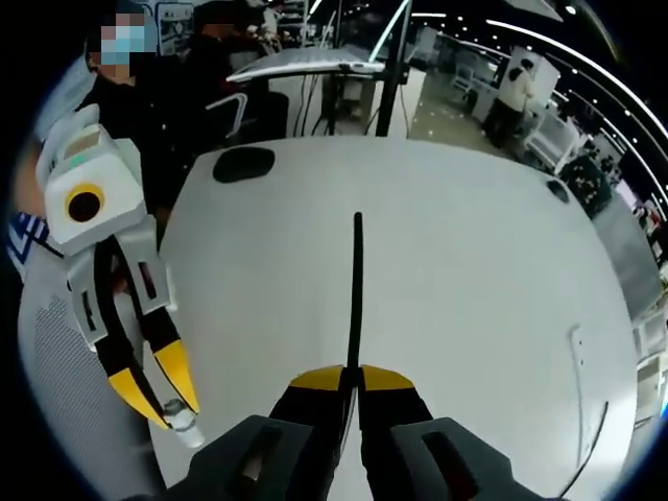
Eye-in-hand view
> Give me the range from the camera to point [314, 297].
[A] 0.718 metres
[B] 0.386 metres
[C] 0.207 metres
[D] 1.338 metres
[C] 0.207 metres
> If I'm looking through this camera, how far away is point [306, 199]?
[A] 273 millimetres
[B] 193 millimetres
[A] 273 millimetres
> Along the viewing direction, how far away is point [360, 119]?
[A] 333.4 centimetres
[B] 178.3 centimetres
[B] 178.3 centimetres
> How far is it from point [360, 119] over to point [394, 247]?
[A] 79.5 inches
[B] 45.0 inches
[A] 79.5 inches
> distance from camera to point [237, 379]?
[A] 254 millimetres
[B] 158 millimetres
[B] 158 millimetres
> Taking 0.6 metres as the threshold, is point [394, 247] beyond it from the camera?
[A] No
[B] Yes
[A] No
